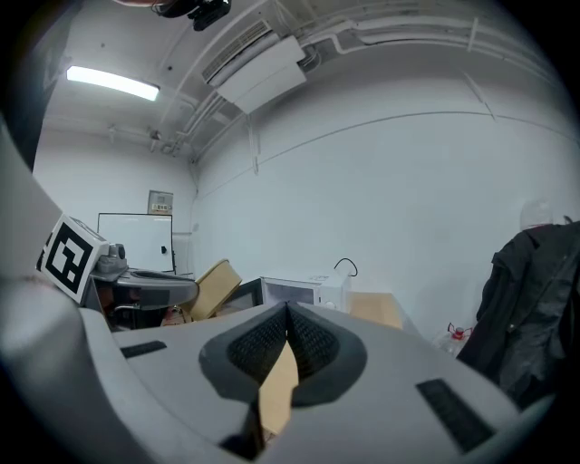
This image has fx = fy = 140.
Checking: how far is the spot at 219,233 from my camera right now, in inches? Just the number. 68.9
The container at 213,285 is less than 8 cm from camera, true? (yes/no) No.
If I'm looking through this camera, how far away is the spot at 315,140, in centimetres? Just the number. 111.1
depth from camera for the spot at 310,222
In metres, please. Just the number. 1.123
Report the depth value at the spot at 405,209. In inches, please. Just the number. 30.1
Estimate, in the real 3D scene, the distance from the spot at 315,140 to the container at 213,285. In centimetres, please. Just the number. 134.8
